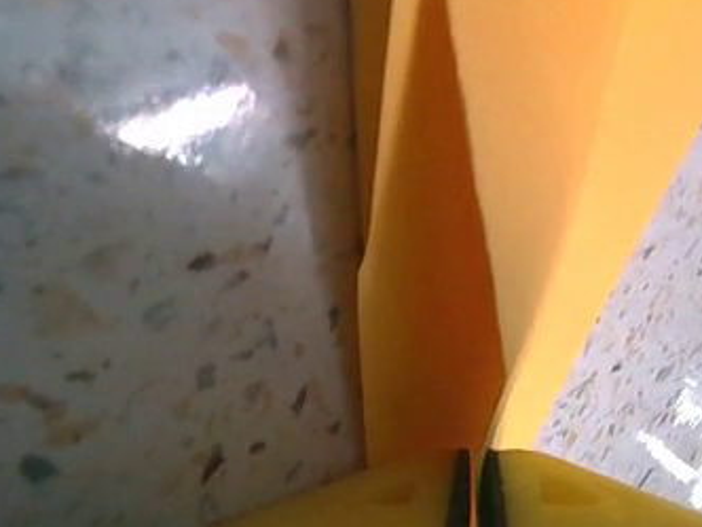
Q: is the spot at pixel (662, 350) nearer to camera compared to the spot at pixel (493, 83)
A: No.
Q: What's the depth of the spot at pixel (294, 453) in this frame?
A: 0.079 m.
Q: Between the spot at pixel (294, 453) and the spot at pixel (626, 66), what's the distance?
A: 0.054 m.
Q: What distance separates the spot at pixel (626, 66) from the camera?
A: 0.087 m.
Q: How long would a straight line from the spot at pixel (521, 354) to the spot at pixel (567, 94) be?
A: 0.030 m.
